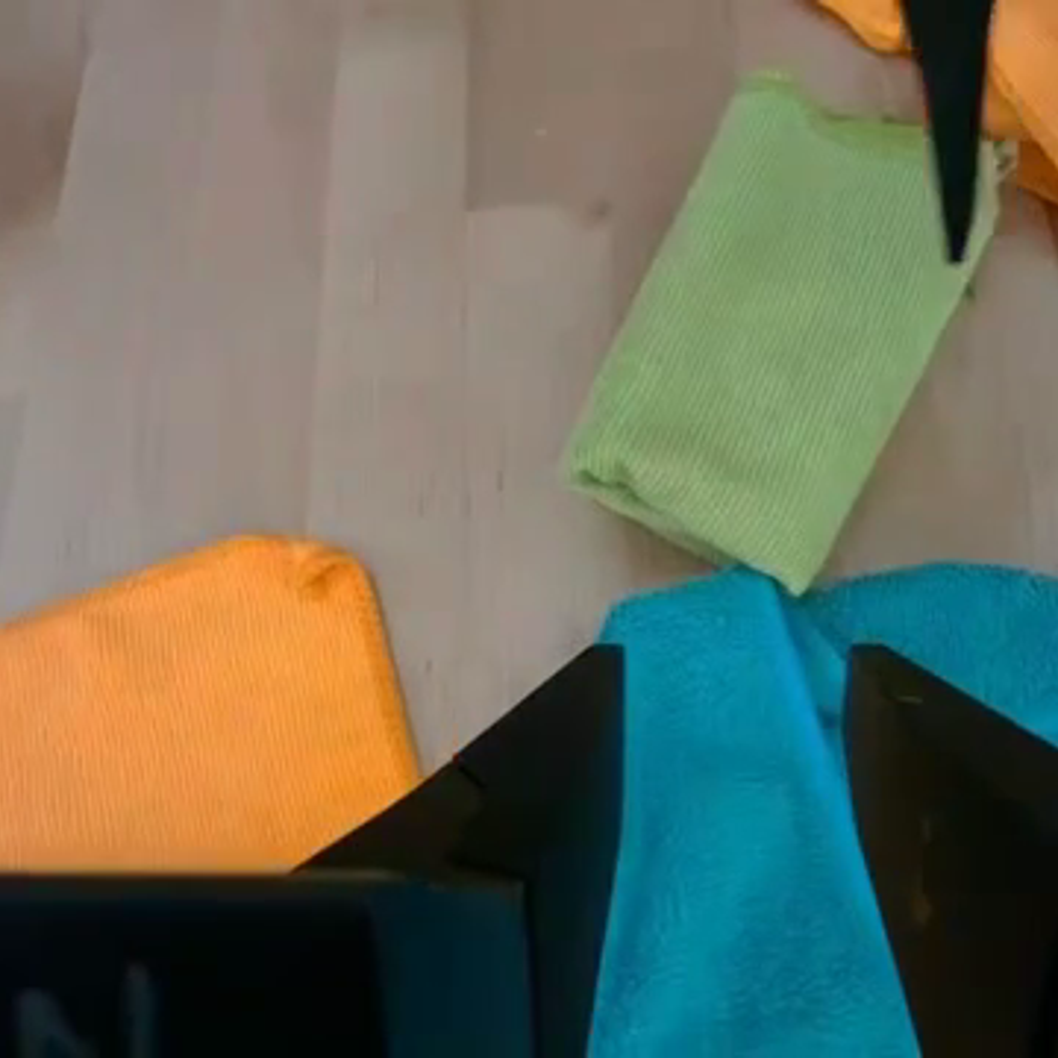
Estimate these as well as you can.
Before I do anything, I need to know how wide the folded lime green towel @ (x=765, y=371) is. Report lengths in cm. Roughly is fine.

8 centimeters

